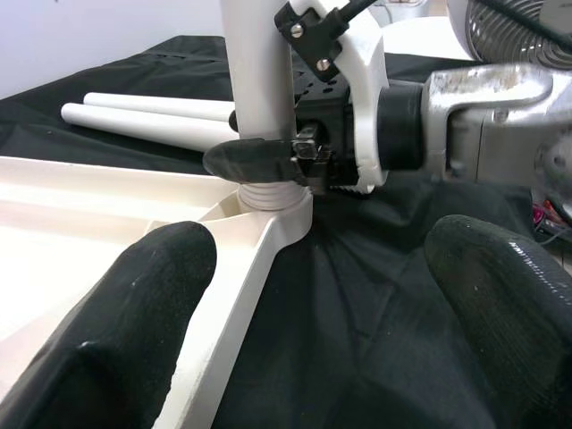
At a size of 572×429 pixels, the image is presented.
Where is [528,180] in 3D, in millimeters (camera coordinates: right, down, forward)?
(117, -15, 174)

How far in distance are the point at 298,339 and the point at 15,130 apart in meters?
0.412

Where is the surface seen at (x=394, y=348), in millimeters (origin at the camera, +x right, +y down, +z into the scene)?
(55, 70, 185)

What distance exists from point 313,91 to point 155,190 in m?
0.138

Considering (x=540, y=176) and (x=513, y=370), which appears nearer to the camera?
(x=513, y=370)

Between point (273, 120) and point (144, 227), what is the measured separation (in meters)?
0.124

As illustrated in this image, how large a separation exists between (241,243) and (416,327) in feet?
0.374

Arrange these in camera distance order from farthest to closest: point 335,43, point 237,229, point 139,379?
point 237,229, point 335,43, point 139,379

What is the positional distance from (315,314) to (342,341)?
0.88 inches

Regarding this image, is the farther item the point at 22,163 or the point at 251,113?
the point at 22,163

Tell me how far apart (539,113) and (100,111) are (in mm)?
390

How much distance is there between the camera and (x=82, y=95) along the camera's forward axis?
18.28 inches

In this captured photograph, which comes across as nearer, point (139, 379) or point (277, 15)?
point (139, 379)

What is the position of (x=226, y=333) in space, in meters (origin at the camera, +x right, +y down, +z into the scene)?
(-0.028, 0.057, 0.170)

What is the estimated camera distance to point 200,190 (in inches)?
10.08

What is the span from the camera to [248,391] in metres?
0.171

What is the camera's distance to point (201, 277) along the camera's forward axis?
9.0 centimetres

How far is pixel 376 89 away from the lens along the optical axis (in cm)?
17.9

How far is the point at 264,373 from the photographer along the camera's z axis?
0.178 m

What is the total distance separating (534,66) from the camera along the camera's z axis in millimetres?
167

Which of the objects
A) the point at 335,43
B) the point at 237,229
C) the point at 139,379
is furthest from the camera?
the point at 237,229

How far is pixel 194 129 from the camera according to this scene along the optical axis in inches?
12.67

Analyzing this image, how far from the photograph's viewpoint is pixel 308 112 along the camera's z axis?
194 mm
